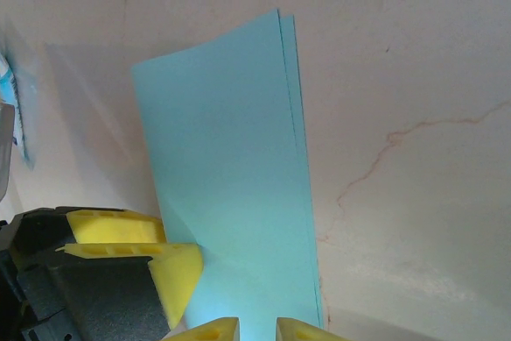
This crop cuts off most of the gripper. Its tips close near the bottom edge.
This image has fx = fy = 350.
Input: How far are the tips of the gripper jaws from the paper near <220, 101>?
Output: 10 cm
